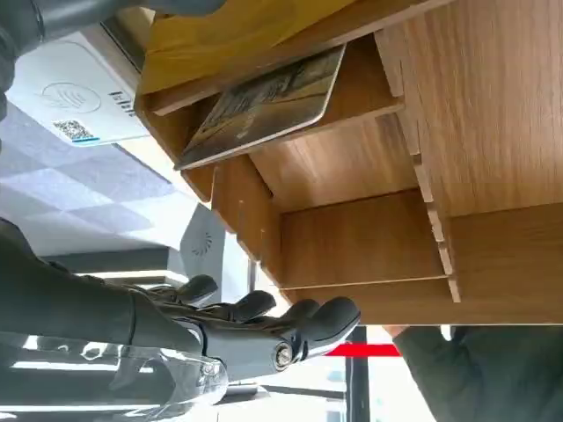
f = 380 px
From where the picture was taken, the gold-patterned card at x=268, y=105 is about 5 inches away.
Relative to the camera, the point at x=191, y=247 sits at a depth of 55 inches.
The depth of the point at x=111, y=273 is 138 inches.
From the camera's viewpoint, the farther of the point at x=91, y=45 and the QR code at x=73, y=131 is the QR code at x=73, y=131.
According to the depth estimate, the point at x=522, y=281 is 8 inches from the camera.
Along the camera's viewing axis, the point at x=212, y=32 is 6 inches out.
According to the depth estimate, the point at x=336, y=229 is 9 inches from the camera.
